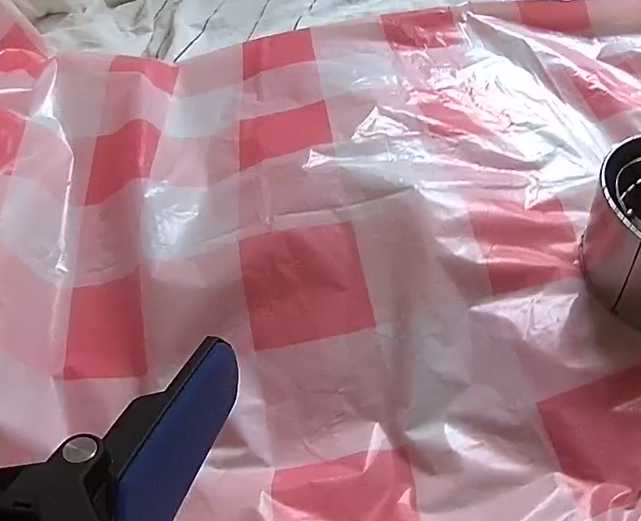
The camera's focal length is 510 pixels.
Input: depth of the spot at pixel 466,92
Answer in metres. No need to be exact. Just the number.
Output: 0.31
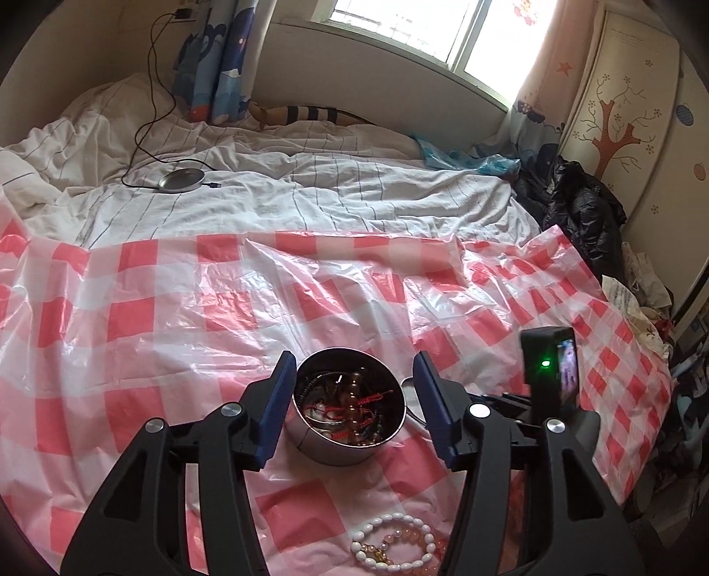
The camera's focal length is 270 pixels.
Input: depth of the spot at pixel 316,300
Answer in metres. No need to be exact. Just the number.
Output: 0.33
